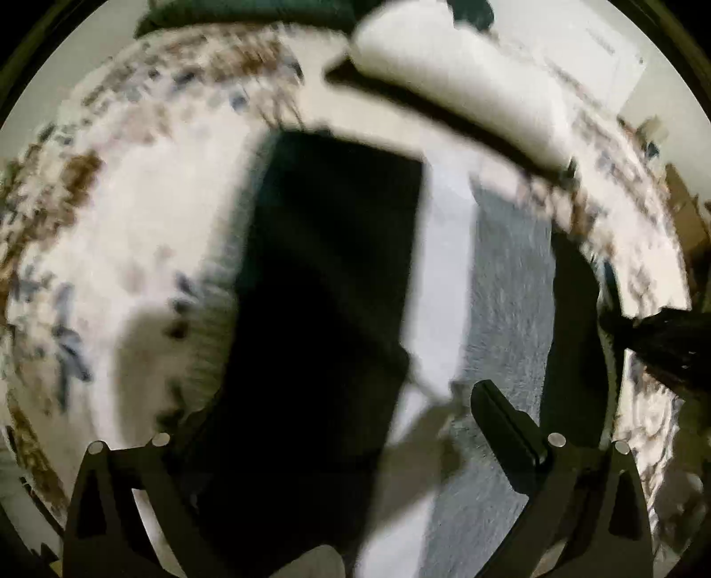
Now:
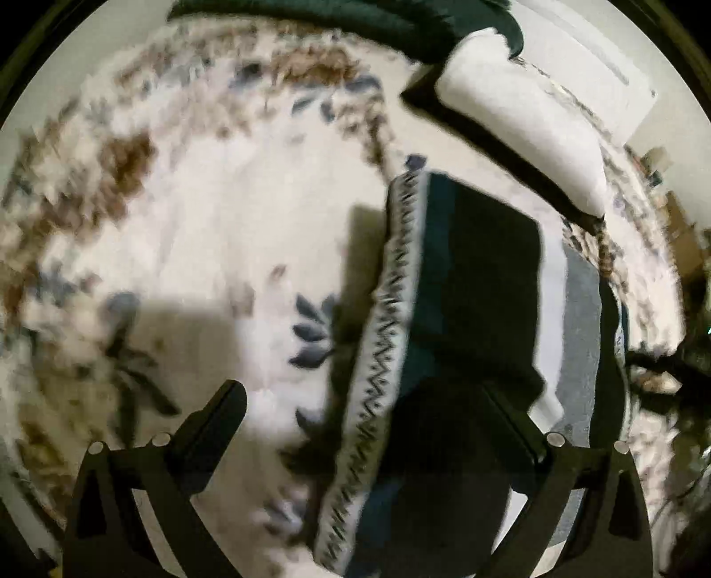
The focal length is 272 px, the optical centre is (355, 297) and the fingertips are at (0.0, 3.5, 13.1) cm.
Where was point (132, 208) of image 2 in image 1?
[79, 215]
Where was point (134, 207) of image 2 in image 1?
[80, 215]
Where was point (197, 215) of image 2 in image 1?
[118, 215]
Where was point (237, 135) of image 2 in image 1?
[160, 140]
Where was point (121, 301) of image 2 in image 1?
[64, 291]
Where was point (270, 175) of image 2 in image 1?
[177, 169]
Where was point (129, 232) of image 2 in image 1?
[75, 236]
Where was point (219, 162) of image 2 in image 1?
[142, 167]
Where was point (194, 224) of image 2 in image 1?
[116, 221]
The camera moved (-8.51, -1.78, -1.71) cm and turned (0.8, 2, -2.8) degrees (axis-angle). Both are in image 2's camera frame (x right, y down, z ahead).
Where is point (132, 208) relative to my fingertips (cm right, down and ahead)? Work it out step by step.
In image 1: (79, 215)
Lens distortion: too large to triangulate
Depth ≈ 15.5 cm
Right of the camera ≈ -18.0 cm
Down from the camera ≈ -7.2 cm
Offset = (right, down, depth) - fingertips = (-18.0, -7.2, 15.5) - (0.0, 3.5, 13.1) = (-18.0, -10.7, 2.4) cm
Between the fingers? no
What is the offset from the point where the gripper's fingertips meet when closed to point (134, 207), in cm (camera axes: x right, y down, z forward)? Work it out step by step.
In image 1: (80, 215)
Lens distortion: too large to triangulate
Depth ≈ 15.5 cm
Right of the camera ≈ -17.7 cm
Down from the camera ≈ -7.2 cm
Offset = (right, down, depth) - fingertips = (-17.7, -7.2, 15.5) - (0.0, 3.5, 13.1) = (-17.7, -10.7, 2.4) cm
Between the fingers? no
